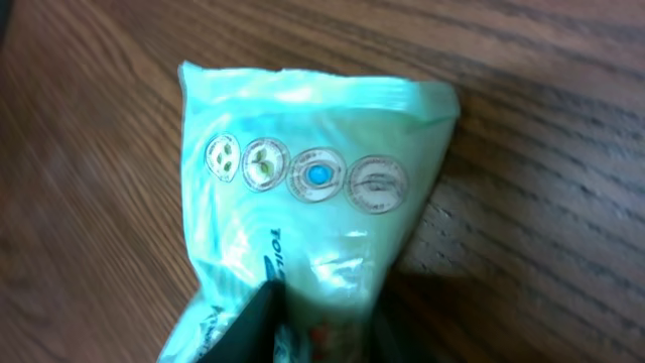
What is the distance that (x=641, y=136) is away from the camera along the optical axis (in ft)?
0.252

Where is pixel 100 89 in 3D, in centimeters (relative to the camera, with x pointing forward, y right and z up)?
(17.0, -11.5, 4.8)

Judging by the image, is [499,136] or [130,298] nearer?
[499,136]

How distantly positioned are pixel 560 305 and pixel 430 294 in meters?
0.032

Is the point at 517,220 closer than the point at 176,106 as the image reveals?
Yes

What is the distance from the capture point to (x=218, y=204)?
9.6 cm

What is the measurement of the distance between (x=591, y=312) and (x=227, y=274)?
0.095 metres

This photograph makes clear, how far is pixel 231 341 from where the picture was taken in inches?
2.39

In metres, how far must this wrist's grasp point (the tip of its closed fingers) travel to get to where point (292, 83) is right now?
0.063

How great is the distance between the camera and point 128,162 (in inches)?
6.27

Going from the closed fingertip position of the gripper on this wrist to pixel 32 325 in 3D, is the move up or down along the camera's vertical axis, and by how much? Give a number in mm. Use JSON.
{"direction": "down", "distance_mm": 53}

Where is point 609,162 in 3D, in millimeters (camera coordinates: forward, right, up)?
(79, 71, 4)

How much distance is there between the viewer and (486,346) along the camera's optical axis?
0.297ft

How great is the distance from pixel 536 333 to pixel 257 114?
3.81 inches

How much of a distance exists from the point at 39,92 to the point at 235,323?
217mm

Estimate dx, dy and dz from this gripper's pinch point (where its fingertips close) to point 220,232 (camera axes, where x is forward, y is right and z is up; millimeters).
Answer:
(1, -29, 19)

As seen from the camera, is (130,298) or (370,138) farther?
(130,298)

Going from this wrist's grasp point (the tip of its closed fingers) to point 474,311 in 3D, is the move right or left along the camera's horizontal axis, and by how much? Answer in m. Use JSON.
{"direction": "right", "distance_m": 0.044}

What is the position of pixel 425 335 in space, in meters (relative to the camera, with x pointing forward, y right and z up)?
(0.098, 0.032, -0.047)

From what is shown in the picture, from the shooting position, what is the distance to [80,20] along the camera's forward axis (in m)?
0.179

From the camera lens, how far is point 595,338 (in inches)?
3.16

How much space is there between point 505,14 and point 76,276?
0.228 m

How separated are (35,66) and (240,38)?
0.524ft

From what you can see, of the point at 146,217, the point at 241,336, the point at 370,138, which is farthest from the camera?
the point at 146,217

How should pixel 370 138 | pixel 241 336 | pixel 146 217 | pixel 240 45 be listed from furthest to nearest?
pixel 146 217, pixel 240 45, pixel 370 138, pixel 241 336

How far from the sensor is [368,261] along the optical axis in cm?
8.0

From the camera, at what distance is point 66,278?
18.2 centimetres
